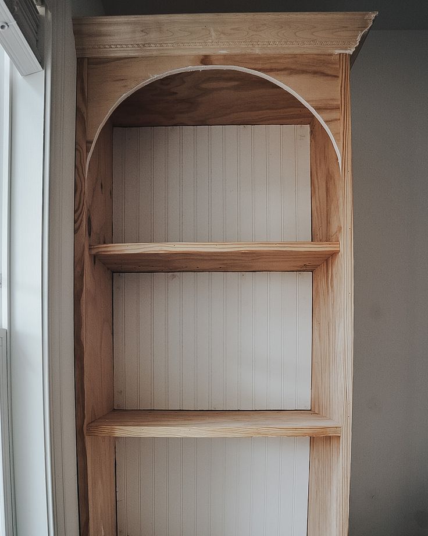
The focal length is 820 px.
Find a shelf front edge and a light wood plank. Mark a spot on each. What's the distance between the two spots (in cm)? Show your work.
Shelf front edge: pixel (211, 423), depth ≈ 210.9 cm
Light wood plank: pixel (222, 32), depth ≈ 202.7 cm
Offset in the image plane ≈ 98.4 cm
Depth offset = 210.9 - 202.7 = 8.2 cm
Straight-line distance = sqrt(offset in the image plane^2 + depth offset^2) = sqrt(98.4^2 + 8.2^2) = 98.7 cm
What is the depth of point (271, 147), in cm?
242.3
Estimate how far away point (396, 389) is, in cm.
250.4
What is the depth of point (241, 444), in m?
2.398
